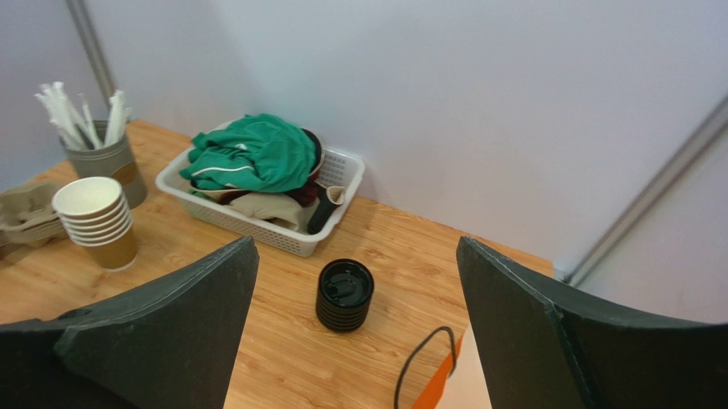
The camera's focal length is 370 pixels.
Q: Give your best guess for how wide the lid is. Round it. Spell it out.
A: Three inches.
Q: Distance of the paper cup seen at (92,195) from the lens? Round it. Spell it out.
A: Twenty-two inches.
